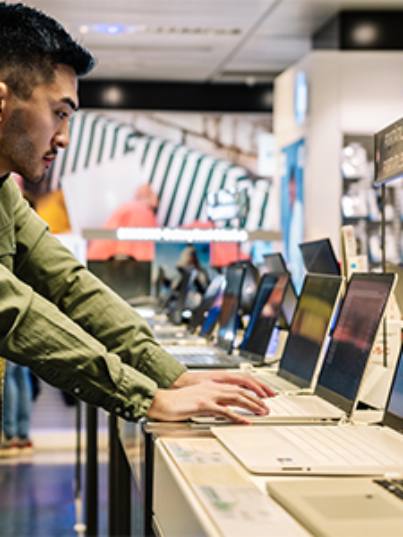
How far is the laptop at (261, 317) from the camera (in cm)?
277.5
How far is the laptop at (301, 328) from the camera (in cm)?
215.0
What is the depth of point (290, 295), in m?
3.135
